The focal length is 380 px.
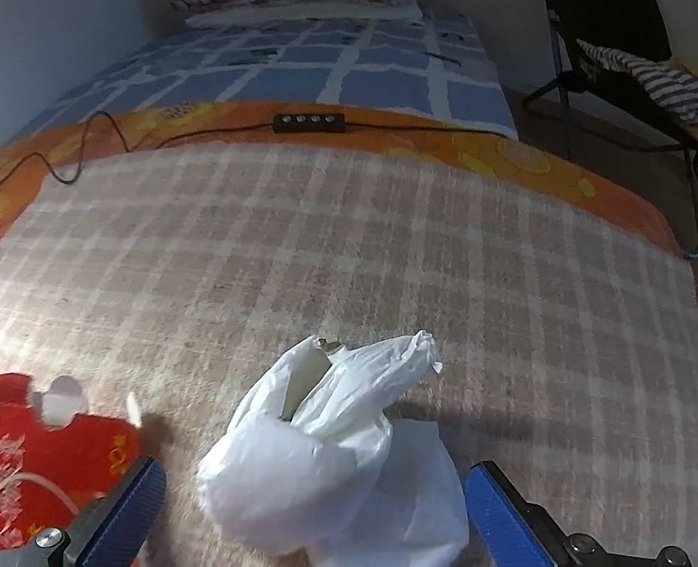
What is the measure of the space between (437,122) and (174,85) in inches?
18.25

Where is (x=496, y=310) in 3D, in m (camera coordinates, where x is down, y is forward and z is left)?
(0.014, 0.217, -0.088)

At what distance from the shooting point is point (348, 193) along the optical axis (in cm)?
27.7

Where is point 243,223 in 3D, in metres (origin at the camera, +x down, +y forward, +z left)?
(-0.043, 0.257, 0.072)

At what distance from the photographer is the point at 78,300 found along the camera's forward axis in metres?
0.21

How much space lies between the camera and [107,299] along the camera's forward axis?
0.704 ft

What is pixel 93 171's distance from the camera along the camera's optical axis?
31.9 centimetres

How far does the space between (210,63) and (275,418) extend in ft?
2.47

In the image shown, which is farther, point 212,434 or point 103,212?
point 103,212

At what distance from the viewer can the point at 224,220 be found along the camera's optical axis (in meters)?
0.26

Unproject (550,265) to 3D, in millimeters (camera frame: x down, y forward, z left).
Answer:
(-18, 245, -142)

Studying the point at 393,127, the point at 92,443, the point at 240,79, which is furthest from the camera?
the point at 240,79

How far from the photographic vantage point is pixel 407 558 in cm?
11.9

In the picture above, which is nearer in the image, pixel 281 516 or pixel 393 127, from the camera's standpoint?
pixel 281 516

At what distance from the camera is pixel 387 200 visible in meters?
0.27

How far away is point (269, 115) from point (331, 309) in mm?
276

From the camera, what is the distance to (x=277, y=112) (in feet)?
1.28

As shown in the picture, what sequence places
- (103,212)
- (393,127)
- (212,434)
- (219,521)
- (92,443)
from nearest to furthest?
(219,521) → (92,443) → (212,434) → (103,212) → (393,127)

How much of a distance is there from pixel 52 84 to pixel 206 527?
3.534ft

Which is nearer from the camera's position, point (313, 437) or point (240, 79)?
point (313, 437)

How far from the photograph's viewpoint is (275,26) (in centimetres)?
85.6

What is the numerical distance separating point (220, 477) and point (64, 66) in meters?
1.11

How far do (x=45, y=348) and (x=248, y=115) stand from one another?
314 mm
